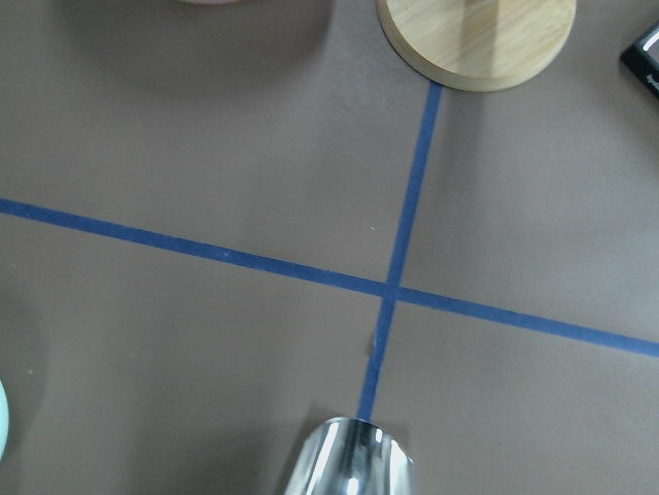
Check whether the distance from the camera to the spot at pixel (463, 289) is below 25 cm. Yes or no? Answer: No
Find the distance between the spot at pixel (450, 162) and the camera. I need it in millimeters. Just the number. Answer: 349
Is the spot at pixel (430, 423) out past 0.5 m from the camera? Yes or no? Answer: No
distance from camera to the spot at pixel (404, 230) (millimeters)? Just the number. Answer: 342
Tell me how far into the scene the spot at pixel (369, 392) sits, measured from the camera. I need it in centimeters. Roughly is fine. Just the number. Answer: 33
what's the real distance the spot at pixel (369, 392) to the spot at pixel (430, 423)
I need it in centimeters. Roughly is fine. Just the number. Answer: 5
